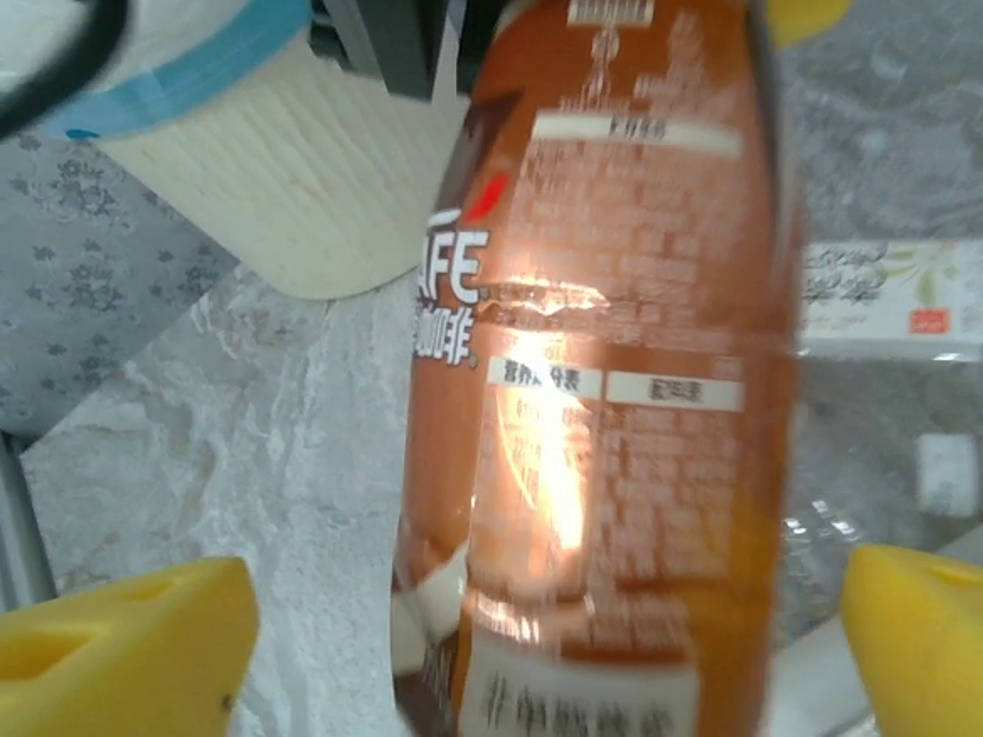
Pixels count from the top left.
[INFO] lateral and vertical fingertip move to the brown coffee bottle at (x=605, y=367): 1cm to the right, 3cm up.
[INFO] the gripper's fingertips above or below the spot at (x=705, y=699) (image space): Above.
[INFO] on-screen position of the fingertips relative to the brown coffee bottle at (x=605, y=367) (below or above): Below.
